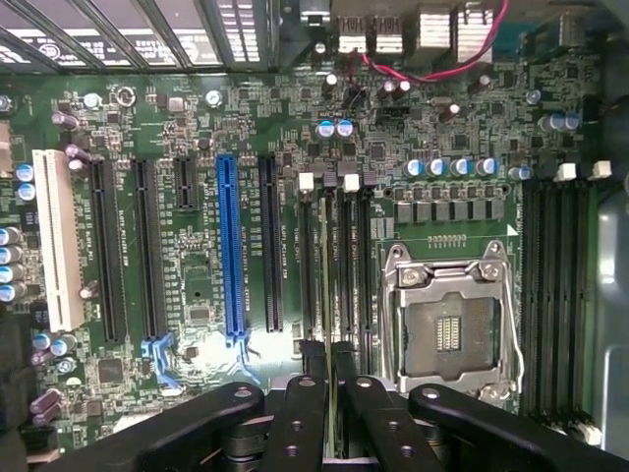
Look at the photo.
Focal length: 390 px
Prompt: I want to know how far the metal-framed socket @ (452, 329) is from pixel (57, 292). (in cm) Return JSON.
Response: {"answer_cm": 20}

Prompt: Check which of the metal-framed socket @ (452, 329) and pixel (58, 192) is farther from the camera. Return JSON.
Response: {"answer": "metal-framed socket @ (452, 329)"}

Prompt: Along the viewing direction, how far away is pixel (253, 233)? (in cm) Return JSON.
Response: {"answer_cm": 20}

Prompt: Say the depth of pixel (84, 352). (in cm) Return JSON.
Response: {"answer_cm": 20}

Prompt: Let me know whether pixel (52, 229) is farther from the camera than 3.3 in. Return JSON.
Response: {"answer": true}

